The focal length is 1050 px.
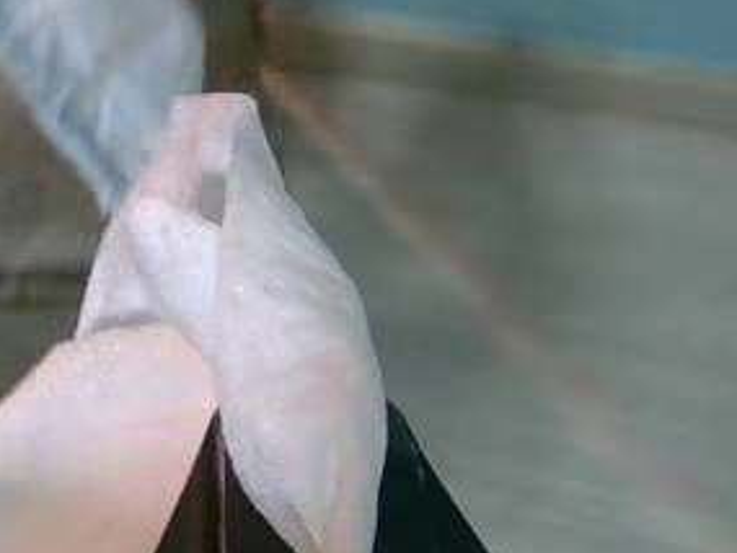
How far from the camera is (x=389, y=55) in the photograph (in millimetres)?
803

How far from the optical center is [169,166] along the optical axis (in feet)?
0.37

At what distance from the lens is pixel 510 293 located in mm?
782

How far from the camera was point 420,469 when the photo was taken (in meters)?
0.08

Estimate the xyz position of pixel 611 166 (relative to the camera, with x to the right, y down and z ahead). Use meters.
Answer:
(0.175, -0.082, 0.810)

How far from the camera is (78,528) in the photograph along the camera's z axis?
103 mm

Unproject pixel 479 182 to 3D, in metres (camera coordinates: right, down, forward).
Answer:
(0.080, -0.072, 0.807)

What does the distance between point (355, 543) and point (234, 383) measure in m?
0.02

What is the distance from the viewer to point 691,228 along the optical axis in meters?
0.79

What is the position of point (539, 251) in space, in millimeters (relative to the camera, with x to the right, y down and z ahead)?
(121, -19, 792)

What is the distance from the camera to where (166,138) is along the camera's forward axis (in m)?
0.12

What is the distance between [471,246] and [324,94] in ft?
0.53

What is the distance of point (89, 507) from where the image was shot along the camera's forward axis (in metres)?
0.10

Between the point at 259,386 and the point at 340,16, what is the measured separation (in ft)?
2.38

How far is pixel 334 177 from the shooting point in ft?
2.63
